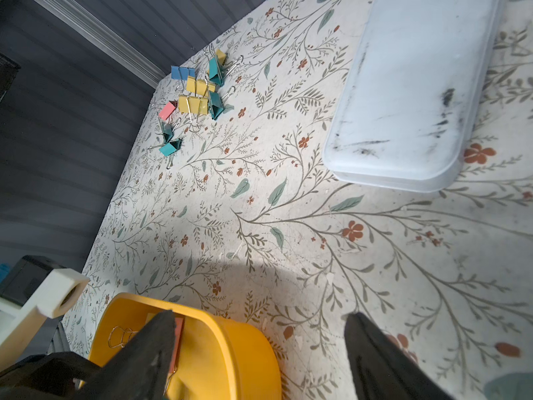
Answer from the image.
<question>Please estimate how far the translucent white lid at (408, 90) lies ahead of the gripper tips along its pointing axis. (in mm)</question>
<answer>About 106 mm</answer>
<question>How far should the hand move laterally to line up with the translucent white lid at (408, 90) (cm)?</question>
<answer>10.0 cm to the right</answer>
